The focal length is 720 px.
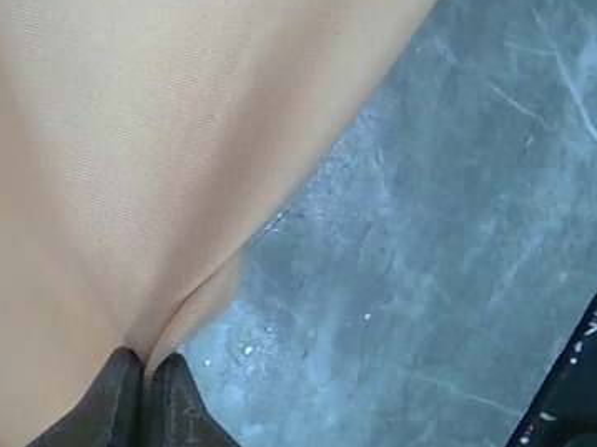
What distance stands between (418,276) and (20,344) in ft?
0.463

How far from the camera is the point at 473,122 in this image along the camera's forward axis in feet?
0.827

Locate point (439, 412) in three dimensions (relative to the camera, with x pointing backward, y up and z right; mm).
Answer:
(-286, -74, 54)

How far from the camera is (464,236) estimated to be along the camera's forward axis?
0.868ft

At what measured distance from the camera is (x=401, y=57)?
9.41 inches

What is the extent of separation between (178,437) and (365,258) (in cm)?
17.1

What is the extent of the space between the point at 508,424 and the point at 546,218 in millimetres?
86

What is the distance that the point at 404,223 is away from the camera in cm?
25.7

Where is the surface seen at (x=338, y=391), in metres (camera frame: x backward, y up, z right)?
(-0.272, -0.063, 0.014)

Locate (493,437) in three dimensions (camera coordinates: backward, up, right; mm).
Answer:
(-297, -86, 77)

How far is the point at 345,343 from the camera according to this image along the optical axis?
266 mm

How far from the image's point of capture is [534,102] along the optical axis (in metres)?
0.255

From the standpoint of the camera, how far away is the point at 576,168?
267mm

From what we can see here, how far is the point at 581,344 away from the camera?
29.1 cm

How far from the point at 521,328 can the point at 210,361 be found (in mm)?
118

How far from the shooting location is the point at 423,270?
0.265 meters

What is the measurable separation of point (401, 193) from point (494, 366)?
3.25 inches

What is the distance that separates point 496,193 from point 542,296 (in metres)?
0.047
